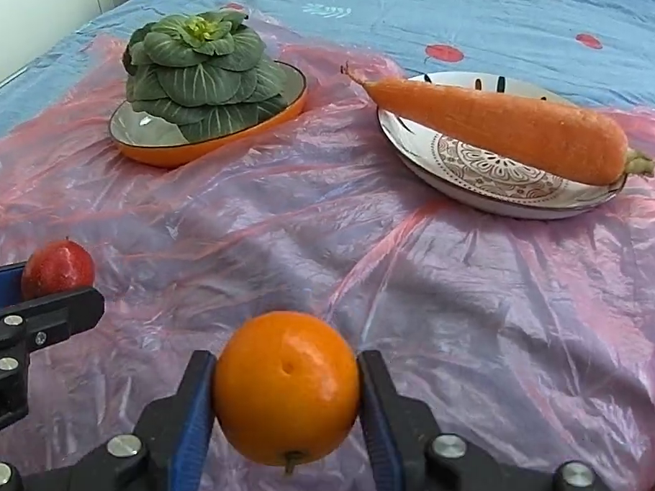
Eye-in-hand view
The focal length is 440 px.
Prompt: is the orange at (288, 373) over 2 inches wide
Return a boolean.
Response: false

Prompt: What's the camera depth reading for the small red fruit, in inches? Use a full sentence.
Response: The small red fruit is at a depth of 6.5 inches.

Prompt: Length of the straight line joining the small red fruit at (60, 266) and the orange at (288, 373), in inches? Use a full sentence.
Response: The distance separating the small red fruit at (60, 266) and the orange at (288, 373) is roughly 4.6 inches.

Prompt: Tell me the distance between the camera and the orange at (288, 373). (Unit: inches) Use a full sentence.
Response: The range from the camera to the orange at (288, 373) is 3.9 inches.

